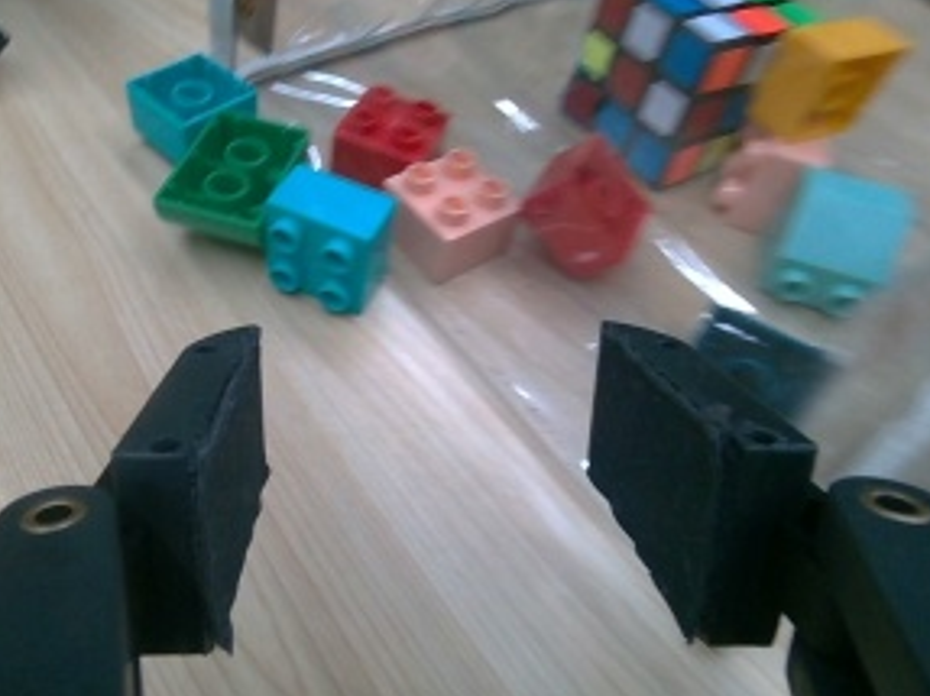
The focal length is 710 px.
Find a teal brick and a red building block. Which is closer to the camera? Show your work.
Teal brick: at (328, 212), depth ≈ 19.1 cm
Red building block: at (584, 208), depth ≈ 21.8 cm
Comparison: 19.1 < 21.8
Closer to the camera: teal brick
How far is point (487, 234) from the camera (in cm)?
21.6
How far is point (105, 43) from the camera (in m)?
0.29
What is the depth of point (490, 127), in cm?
27.5
